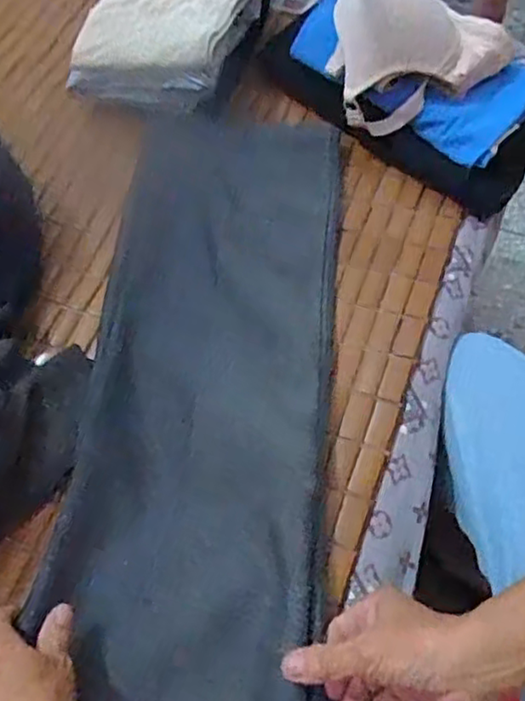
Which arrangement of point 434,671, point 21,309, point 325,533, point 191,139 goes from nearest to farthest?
point 434,671 → point 325,533 → point 21,309 → point 191,139

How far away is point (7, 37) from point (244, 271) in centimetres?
59.1

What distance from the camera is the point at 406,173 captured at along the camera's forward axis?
658 millimetres

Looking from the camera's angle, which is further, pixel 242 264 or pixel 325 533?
pixel 242 264

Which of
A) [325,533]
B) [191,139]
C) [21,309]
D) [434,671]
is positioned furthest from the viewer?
[191,139]

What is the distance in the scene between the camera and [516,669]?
0.36 metres

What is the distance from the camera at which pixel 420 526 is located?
0.52 metres

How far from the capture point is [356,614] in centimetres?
43.9

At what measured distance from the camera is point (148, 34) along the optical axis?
67.2 cm

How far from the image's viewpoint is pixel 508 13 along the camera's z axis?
141.6 centimetres

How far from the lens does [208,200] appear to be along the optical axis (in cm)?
66.2

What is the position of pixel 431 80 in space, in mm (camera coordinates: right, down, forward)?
(162, -258, 624)

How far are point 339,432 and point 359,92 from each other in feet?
1.08

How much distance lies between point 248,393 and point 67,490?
0.16 metres

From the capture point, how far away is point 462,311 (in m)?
0.58

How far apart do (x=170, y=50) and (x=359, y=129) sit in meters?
0.20

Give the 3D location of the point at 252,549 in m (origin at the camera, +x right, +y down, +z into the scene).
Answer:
(-0.007, 0.151, 0.502)

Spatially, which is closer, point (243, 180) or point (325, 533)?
point (325, 533)

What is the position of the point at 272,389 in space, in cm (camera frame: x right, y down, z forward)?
(0.9, 3.3, 56.0)

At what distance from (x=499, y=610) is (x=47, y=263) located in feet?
1.60

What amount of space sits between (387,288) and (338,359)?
0.09 meters

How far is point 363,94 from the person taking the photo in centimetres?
63.3
